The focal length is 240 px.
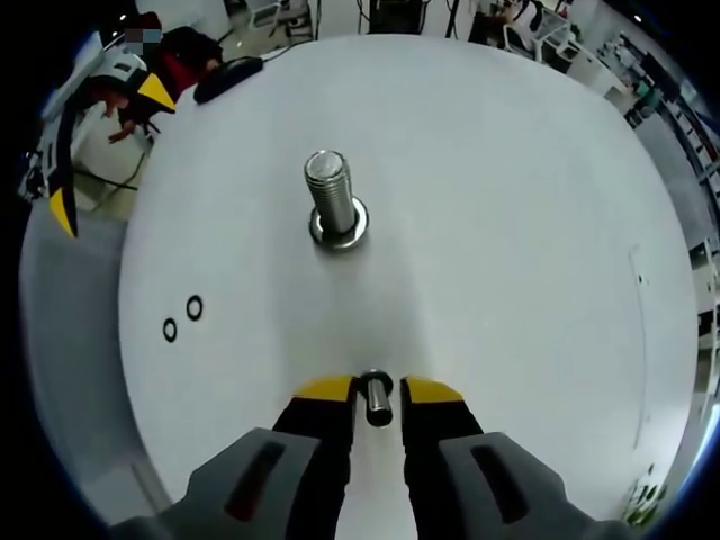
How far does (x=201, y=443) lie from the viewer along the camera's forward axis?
0.381 ft

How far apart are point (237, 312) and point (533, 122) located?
362mm

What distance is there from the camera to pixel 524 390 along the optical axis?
5.01 inches

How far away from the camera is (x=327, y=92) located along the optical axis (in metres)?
0.20

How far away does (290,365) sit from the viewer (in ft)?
0.44

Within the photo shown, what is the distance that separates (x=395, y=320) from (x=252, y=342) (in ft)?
0.30

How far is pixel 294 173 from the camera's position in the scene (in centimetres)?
16.8

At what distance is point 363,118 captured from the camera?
0.18 metres

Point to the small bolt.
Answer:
(378, 404)

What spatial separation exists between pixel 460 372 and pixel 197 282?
0.642ft

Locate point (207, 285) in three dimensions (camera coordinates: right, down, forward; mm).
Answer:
(-119, 7, 147)

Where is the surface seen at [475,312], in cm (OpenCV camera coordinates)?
(6.8, 2.4, 14.2)

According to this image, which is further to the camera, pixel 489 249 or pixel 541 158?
pixel 541 158

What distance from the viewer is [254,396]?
0.13 m

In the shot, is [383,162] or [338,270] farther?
[383,162]

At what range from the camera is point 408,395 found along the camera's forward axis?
0.09m

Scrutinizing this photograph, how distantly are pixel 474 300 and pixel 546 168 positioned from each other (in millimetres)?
170
